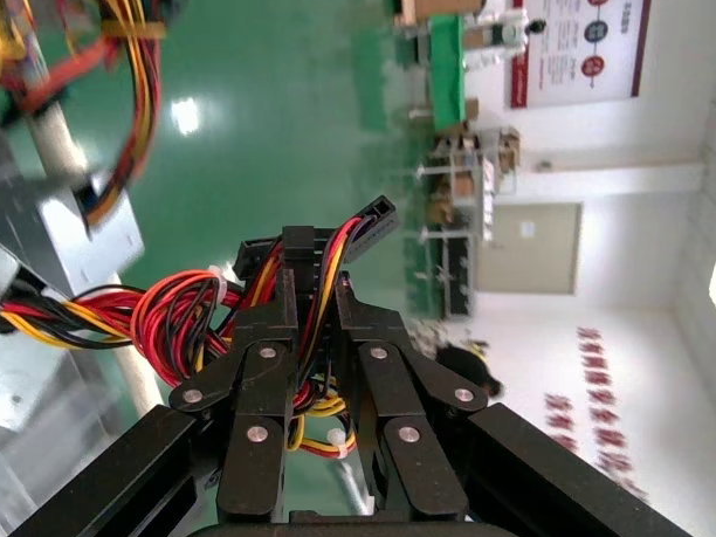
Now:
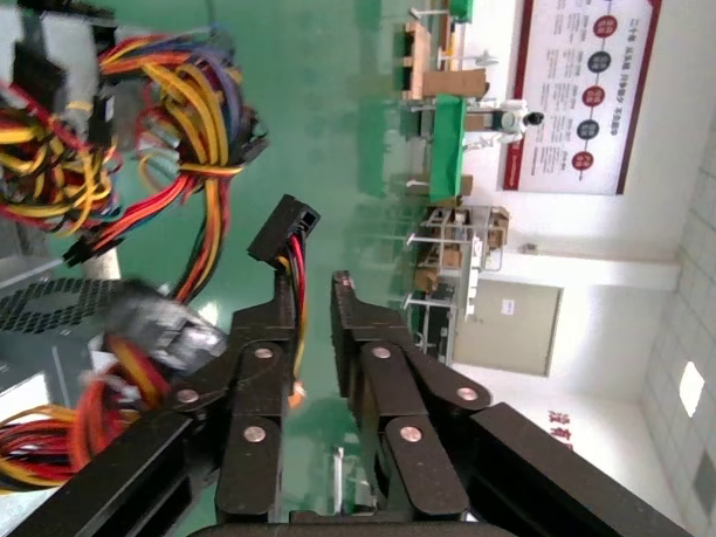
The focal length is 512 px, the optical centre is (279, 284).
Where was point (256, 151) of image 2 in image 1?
[178, 17]
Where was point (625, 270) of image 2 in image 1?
[646, 176]
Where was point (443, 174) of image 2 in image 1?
[447, 101]
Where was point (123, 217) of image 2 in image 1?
[48, 81]
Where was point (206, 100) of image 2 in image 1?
out of view
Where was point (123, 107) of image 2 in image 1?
out of view
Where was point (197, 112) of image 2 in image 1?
out of view
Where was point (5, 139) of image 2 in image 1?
out of view
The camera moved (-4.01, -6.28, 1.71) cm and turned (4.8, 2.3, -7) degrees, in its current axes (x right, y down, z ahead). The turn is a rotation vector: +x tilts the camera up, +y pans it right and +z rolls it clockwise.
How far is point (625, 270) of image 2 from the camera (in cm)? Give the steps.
Match in image 1: (646, 176)
Lens distortion: small
With the camera's turn undone = (646, 176) rotated by (-4.8, -2.3, 7) degrees = (620, 265)
Disparity in x = 620 - 625 = -5 px, too small to triangulate
Estimated depth: about 498.7 cm
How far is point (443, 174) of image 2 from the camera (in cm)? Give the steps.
Match in image 1: (447, 101)
Lens distortion: small
With the camera's turn undone = (447, 101) rotated by (-4.8, -2.3, 7) degrees = (438, 170)
Disparity in x = 438 - 443 = -5 px, too small to triangulate
Estimated depth: about 473.5 cm
